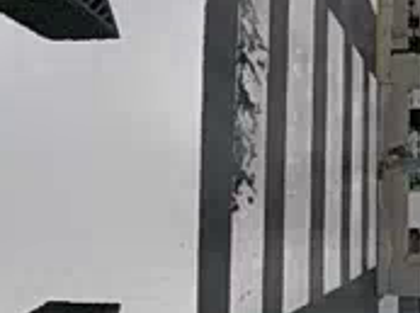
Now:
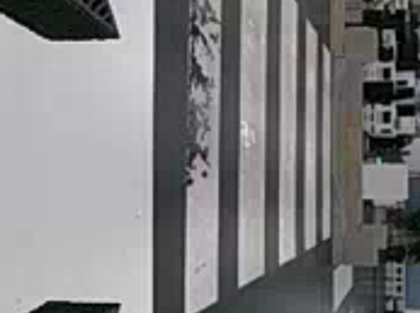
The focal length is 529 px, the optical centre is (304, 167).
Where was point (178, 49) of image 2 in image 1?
[226, 77]
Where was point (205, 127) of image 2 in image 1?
[251, 153]
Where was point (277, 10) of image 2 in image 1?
[324, 38]
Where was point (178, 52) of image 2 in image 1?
[226, 79]
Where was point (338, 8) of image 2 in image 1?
[384, 35]
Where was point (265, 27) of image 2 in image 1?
[312, 55]
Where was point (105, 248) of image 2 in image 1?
[148, 280]
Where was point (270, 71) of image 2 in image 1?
[316, 98]
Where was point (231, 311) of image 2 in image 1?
out of view
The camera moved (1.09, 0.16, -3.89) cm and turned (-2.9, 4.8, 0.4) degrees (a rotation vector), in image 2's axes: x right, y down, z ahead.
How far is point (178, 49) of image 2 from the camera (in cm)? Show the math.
Same point in image 1: (226, 77)
Lens distortion: small
Corrected for the turn = (226, 77) rotated by (2.9, -4.8, -0.4) degrees = (178, 48)
Shift in y = 48 − 49 = -1 px, too small to triangulate
Estimated depth ≈ 237.2 cm
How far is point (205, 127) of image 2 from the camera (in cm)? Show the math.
Same point in image 1: (251, 153)
Lens distortion: small
Corrected for the turn = (251, 153) rotated by (2.9, -4.8, -0.4) degrees = (205, 126)
Shift in y = 126 − 127 = -1 px, too small to triangulate
Estimated depth ≈ 268.5 cm
